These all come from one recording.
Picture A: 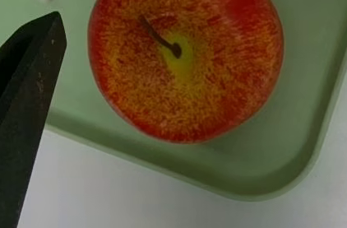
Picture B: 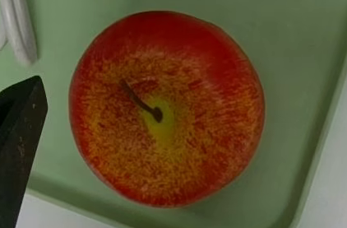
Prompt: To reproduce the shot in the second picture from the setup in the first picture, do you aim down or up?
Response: up

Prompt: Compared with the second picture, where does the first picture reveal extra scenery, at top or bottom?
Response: bottom

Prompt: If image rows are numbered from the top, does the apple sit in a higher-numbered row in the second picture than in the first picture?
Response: yes

